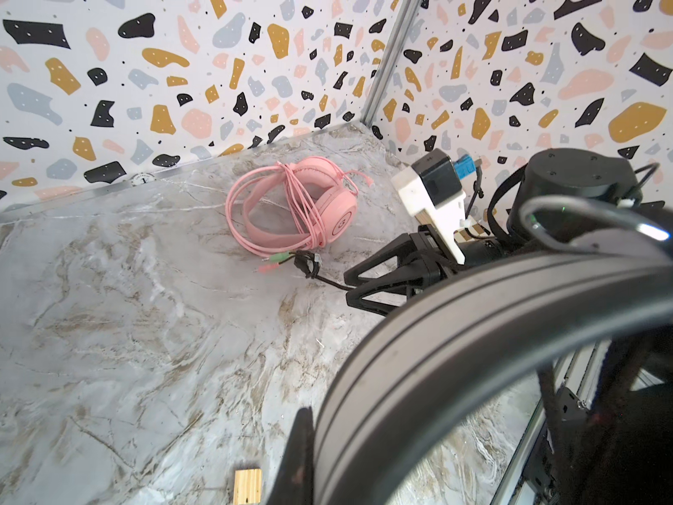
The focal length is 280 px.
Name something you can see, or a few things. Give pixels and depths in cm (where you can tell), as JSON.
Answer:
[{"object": "pink headset", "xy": [301, 210], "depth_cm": 48.5}, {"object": "headband", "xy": [497, 314]}]

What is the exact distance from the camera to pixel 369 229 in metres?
0.60

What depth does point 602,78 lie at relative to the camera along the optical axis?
53.1 cm

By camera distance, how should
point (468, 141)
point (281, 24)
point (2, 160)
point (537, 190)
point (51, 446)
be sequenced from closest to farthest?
point (537, 190) < point (51, 446) < point (2, 160) < point (281, 24) < point (468, 141)

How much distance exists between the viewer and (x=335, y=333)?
45.5 cm

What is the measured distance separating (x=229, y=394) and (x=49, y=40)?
459 millimetres

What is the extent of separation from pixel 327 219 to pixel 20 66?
41.8 centimetres

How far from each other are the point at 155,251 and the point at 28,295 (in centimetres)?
15.1

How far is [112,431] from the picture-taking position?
30.6 cm

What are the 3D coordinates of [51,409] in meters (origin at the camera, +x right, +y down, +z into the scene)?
(-0.321, 0.164, 0.300)

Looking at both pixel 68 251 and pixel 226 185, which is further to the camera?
pixel 226 185

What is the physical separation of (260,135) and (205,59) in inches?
7.72

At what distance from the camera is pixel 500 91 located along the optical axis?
0.64m

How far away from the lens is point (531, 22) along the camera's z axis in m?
0.57

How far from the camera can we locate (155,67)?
1.414 ft

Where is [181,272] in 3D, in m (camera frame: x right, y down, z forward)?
(-0.240, 0.030, 0.430)

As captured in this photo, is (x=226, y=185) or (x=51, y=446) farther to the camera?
(x=226, y=185)

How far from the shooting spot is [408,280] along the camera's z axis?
255 millimetres
